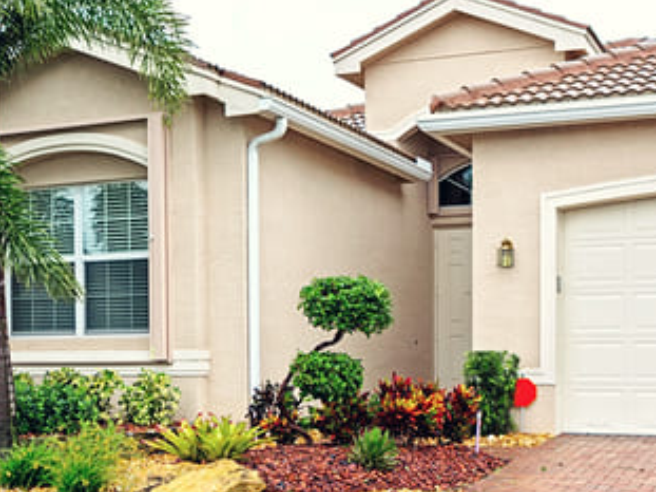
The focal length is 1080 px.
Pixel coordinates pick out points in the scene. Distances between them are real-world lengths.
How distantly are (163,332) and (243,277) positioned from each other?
3.58ft

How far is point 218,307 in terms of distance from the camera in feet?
39.7

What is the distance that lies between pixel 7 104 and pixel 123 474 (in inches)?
235

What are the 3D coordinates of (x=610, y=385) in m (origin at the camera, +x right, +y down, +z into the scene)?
(3.12, 1.56, 12.14)

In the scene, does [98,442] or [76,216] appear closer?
[98,442]

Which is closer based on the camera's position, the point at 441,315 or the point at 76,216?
the point at 76,216

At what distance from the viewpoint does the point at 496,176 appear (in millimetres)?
12637

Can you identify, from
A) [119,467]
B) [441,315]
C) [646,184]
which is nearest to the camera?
[119,467]

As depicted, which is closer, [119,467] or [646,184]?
[119,467]

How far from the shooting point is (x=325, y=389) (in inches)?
427

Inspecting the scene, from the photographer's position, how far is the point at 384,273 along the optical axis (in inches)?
611

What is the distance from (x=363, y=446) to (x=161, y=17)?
464 cm

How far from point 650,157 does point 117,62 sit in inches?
234

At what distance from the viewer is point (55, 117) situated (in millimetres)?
12841

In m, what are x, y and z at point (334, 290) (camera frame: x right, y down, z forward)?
(0.06, 0.46, 11.14)

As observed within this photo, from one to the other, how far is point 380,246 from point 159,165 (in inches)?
175

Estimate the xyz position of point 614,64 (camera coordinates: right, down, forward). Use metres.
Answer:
(3.43, -2.16, 13.37)

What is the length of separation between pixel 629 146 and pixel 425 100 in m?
6.33

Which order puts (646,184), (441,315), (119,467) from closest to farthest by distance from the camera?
(119,467) < (646,184) < (441,315)

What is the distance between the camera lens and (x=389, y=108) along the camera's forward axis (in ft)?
60.1

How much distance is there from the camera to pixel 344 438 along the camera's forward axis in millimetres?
10734

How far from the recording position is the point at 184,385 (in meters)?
12.0

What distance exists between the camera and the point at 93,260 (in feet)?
42.0
